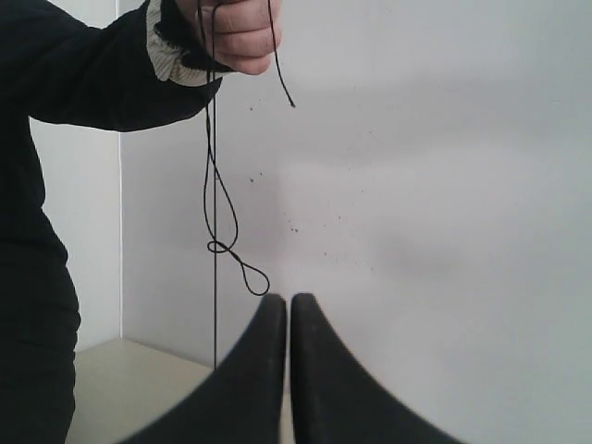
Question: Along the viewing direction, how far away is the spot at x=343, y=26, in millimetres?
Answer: Around 769 mm

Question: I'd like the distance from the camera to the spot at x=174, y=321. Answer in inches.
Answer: Around 40.2 in

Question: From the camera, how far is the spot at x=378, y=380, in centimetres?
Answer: Around 77.5 cm

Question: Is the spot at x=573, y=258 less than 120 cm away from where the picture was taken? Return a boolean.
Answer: True

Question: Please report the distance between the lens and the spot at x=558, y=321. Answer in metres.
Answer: Around 0.634 m

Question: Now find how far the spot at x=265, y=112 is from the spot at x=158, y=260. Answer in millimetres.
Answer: Around 431 mm

